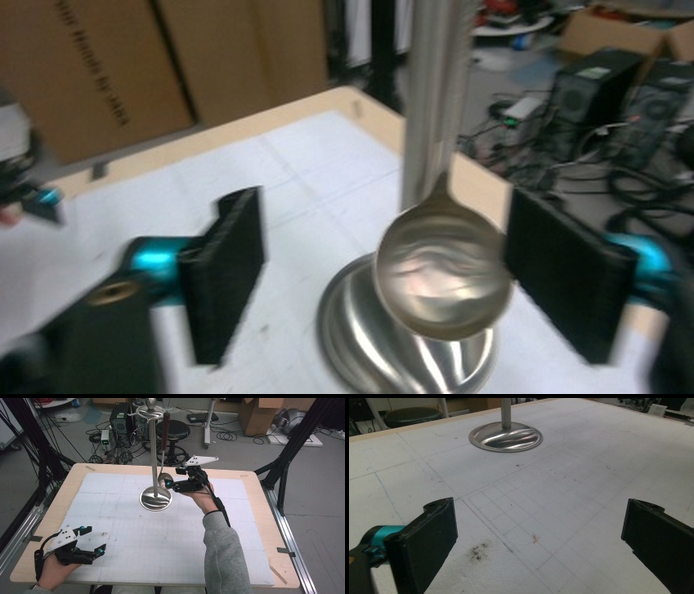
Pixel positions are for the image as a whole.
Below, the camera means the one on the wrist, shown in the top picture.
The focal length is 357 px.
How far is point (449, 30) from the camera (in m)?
0.145
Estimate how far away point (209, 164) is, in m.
0.490
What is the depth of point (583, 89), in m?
1.339
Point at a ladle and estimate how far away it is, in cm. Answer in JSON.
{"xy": [442, 275], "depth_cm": 18.3}
